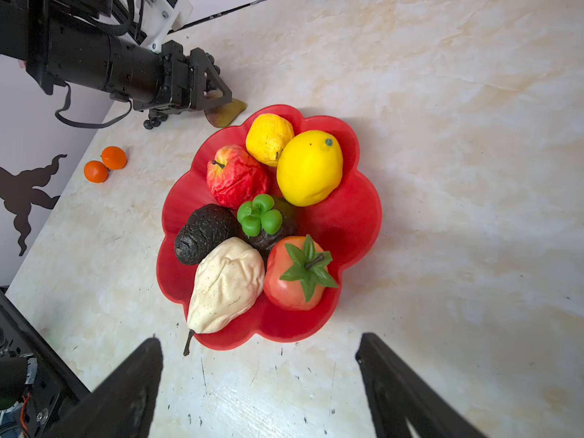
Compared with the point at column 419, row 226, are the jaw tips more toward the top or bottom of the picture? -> The jaw tips are nearer the bottom of the picture than the point at column 419, row 226.
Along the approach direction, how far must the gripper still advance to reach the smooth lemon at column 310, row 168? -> 149 millimeters from the fingertips.
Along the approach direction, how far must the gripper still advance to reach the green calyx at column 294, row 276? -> 87 millimeters from the fingertips.
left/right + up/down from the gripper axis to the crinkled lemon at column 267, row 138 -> You'd move 5 millimeters right and 34 millimeters up.
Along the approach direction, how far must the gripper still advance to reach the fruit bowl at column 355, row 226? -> 134 millimeters from the fingertips.
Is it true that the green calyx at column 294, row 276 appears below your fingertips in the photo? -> No.
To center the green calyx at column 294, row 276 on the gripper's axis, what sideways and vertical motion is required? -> It's 25 millimeters right and 40 millimeters down.
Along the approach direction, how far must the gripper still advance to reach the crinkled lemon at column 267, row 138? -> 211 millimeters from the fingertips.
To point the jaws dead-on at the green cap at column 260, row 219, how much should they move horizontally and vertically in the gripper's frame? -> It's 2 millimeters left and 27 millimeters down.
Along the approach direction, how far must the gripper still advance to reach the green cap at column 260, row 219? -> 150 millimeters from the fingertips.
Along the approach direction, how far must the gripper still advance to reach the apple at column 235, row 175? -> 195 millimeters from the fingertips.
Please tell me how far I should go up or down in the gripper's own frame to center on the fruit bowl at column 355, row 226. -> It's 25 millimeters down.
